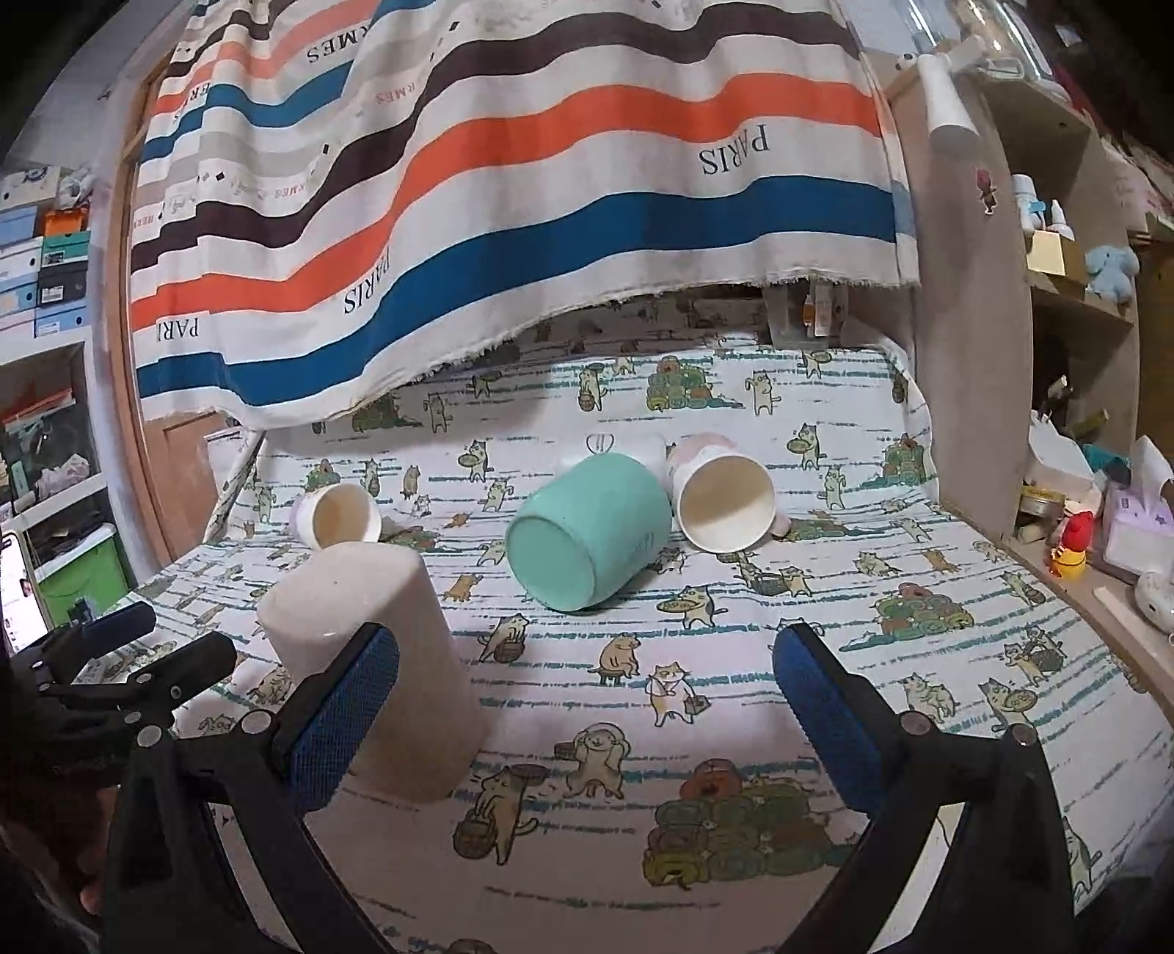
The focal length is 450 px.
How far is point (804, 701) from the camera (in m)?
0.09
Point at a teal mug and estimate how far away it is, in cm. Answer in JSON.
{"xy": [596, 525], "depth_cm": 26.4}
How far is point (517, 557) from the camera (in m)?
0.29
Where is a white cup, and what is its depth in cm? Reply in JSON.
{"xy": [723, 494], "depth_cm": 36.7}
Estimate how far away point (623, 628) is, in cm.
27.5
